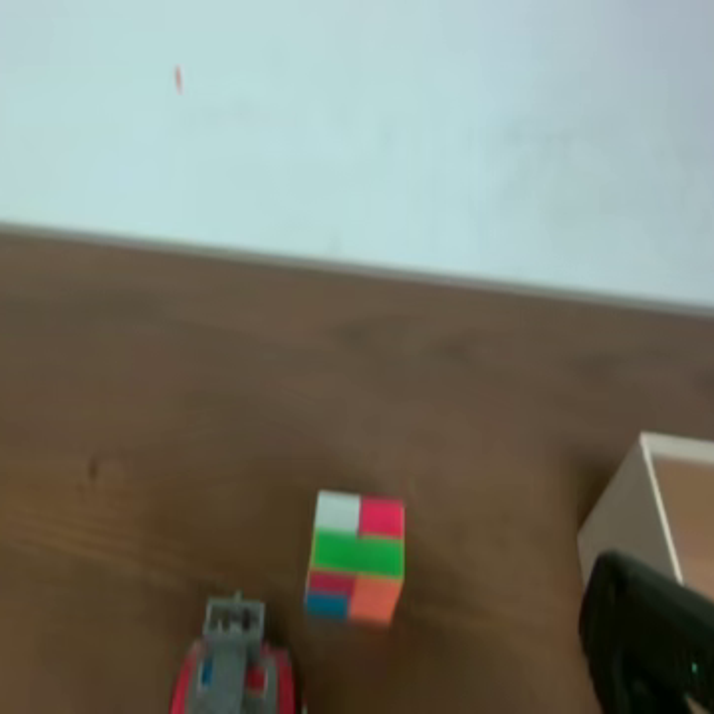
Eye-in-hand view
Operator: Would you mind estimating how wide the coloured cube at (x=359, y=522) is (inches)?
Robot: 1.9
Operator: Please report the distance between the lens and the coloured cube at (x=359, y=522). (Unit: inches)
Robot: 14.1
